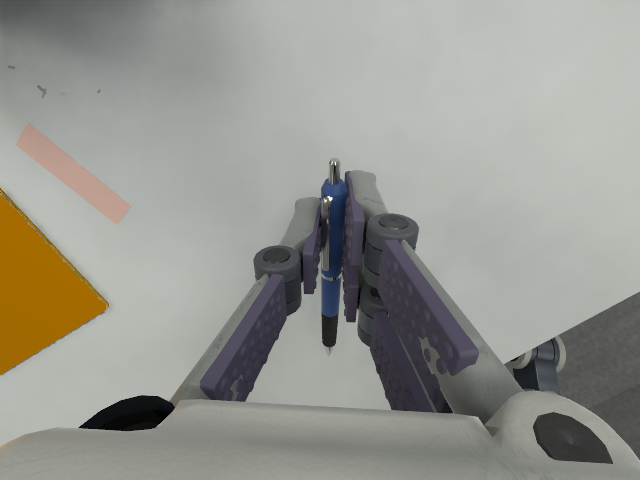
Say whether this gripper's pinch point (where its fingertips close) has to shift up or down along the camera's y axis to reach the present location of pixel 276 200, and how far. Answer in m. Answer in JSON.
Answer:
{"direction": "up", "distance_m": 0.023}

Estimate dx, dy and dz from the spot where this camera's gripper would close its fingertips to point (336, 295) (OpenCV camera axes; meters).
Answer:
(0.003, 0.032, 0.024)

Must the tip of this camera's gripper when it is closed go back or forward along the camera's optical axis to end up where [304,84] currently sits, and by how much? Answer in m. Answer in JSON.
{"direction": "forward", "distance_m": 0.048}

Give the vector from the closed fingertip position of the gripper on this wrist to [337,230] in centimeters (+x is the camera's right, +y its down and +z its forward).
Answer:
(0.2, -0.1, -0.5)

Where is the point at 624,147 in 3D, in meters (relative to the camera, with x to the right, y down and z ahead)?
(0.186, -0.057, 0.185)

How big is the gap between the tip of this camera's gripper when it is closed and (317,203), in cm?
1.5

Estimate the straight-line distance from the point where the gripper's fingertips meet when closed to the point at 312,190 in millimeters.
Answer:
76

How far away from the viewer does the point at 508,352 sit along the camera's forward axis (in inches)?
9.34

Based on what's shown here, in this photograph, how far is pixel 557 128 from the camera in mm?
183

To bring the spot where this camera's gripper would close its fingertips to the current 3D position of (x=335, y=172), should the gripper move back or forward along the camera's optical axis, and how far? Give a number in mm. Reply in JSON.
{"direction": "back", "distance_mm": 20}

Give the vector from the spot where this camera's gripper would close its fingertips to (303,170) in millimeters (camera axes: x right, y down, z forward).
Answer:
(-16, -42, 65)

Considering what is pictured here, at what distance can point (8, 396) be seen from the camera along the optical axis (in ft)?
0.876

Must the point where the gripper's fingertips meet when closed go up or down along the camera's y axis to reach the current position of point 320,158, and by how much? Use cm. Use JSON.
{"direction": "up", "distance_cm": 4.9}

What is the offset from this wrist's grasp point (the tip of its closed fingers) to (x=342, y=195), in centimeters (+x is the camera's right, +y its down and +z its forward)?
(0.3, -1.4, -1.5)

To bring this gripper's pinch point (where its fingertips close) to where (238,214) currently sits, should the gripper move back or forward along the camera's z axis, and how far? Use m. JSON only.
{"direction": "forward", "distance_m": 0.076}

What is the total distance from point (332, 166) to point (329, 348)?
0.124 meters

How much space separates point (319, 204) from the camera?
133 millimetres

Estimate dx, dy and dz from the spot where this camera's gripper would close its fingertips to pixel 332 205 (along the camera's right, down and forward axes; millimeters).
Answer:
(-1, -10, -14)
